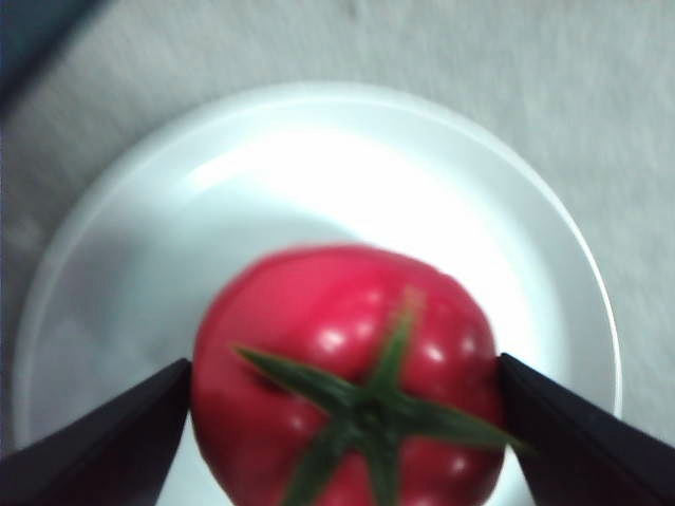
range to pixel (407, 227) ... 0.179 meters
distance from pixel (269, 45) to pixel (448, 472) ... 0.163 meters
distance pixel (407, 227) to pixel (630, 275) ... 0.094 meters
pixel (448, 472) distance to camera ... 0.100 meters
which farther pixel (559, 141) vs pixel (517, 489) ... Pixel (559, 141)
pixel (630, 275) depth value ... 0.192 meters
